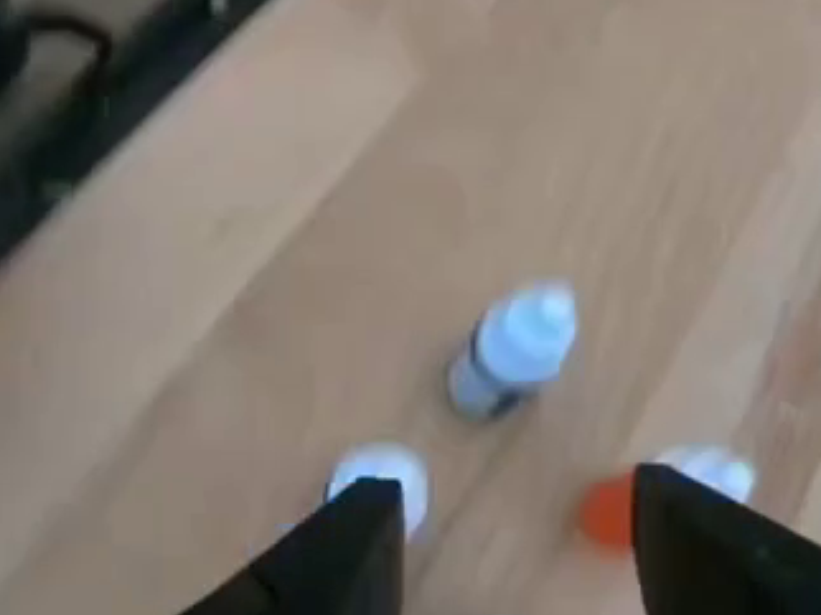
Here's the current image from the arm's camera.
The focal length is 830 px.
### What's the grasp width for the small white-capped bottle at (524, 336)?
0.018 metres

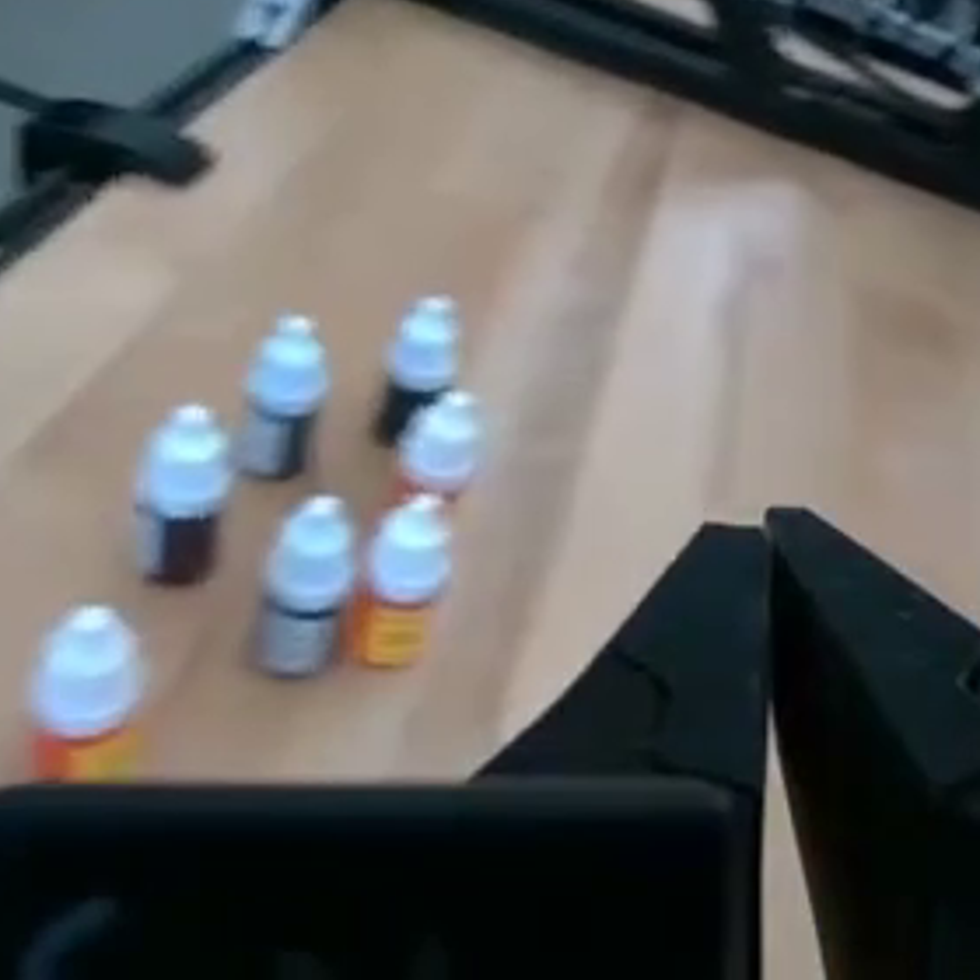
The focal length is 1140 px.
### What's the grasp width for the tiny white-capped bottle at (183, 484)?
0.019 metres

